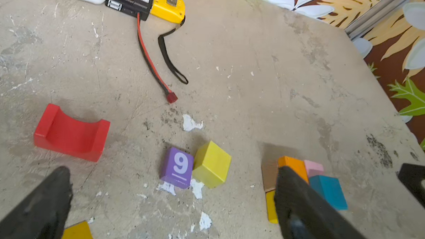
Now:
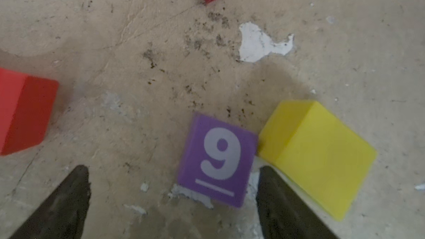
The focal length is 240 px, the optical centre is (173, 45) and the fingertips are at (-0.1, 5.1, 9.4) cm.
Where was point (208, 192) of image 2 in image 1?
[176, 180]
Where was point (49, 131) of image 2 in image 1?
[100, 156]
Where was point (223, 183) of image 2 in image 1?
[182, 175]
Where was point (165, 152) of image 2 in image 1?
[154, 169]
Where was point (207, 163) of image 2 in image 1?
[176, 166]
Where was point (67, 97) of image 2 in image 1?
[109, 141]
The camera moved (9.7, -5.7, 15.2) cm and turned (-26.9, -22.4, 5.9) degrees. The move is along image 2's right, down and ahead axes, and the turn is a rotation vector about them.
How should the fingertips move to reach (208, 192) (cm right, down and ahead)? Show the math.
Same point in image 1: (176, 180)
Lens distortion: small
With the camera's turn undone = (176, 180) rotated by (26.9, 22.4, -5.9) degrees = (278, 54)
Disparity in y = 54 − 192 = -138 px
Pixels from centre = 54 − 45 = 9 px
Depth = (focal length × move down − pixels from centre × move ahead) / disparity = (240 × (-5.7) − 9 × 15.2) / (-138) = (-1368 − 136.8) / (-138) = -1504.8 / (-138) = 10.9 cm
Right of the camera ≈ 1.6 cm
Down from the camera ≈ 6.3 cm
From the fingertips = (right, down, depth) − fingertips = (1.6, 6.3, 10.9) − (-0.1, 5.1, 9.4) = (1.7, 1.2, 1.5) cm
Between the fingers? maybe
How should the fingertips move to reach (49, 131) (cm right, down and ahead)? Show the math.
Same point in image 1: (100, 156)
Lens distortion: small
With the camera's turn undone = (100, 156) rotated by (26.9, 22.4, -5.9) degrees = (205, 35)
Disparity in x = 205 − 49 = 156 px
Pixels from centre = 205 − 173 = 32 px
Depth = (focal length × move right − pixels from centre × move ahead) / disparity = (240 × 9.7 − 32 × 15.2) / 156 = (2328 − 486.4) / 156 = 1841.6 / 156 = 11.8 cm
Right of the camera ≈ -6.1 cm
Down from the camera ≈ 4.0 cm
From the fingertips = (right, down, depth) − fingertips = (-6.1, 4.0, 11.8) − (-0.1, 5.1, 9.4) = (-6.0, -1.1, 2.4) cm
Between the fingers? no
